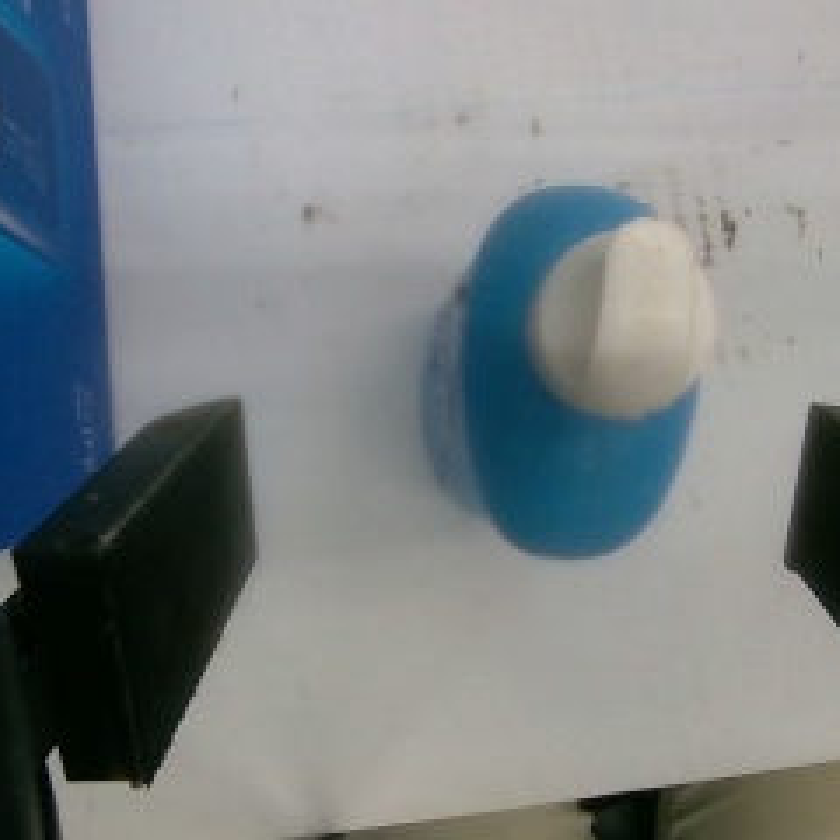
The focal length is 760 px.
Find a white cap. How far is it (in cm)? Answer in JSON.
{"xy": [624, 306], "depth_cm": 12.5}
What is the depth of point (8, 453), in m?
0.22
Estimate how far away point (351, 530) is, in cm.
31.6
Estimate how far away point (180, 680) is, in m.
0.08
